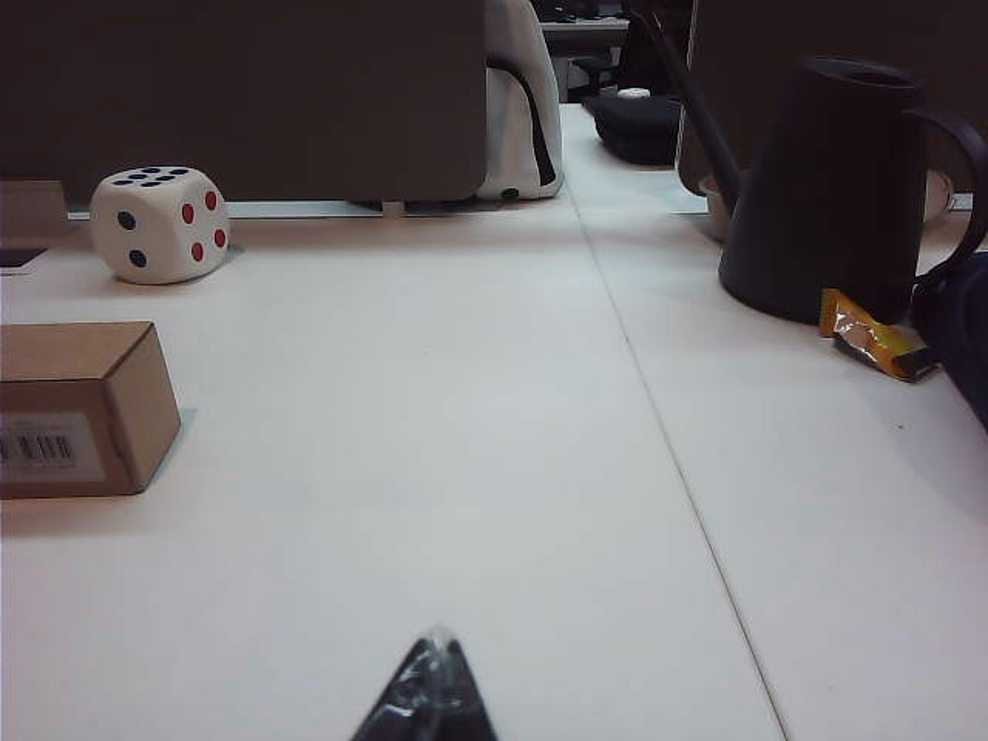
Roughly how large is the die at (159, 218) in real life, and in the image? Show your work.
Real size ≈ 10.3 cm
Edges: (159, 165), (159, 283)
Size in the image = 283 - 165 = 118 px
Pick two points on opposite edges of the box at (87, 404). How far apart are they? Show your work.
Real size ≈ 8.8 cm
Edges: (86, 324), (90, 494)
Size in the image = √((90 - 86)² + (494 - 324)²) = 170 px
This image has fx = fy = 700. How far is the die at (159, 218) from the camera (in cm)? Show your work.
Distance = focal length · real size / size in the image = 700 · 10.3 / 118 = 61.1 cm
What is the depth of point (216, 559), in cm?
31.5
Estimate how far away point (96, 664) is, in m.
0.267
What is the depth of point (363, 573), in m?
0.308
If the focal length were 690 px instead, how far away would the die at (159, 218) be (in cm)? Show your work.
Distance = focal length · real size / size in the image = 690 · 10.3 / 118 = 60.2 cm
